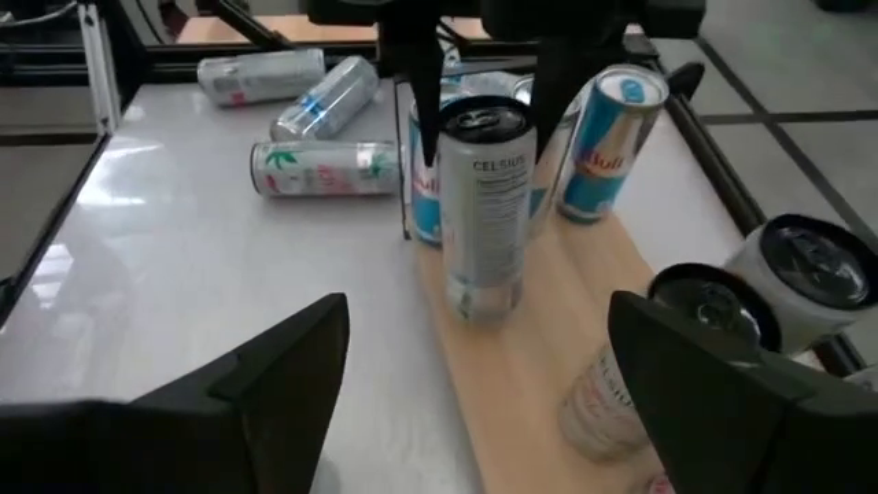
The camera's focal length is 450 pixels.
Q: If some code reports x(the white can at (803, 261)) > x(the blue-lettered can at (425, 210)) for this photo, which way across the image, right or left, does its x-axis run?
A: right
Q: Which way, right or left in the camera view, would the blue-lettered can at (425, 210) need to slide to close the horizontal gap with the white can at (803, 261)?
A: right
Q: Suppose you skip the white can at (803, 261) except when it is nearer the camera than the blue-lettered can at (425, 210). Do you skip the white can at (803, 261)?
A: no
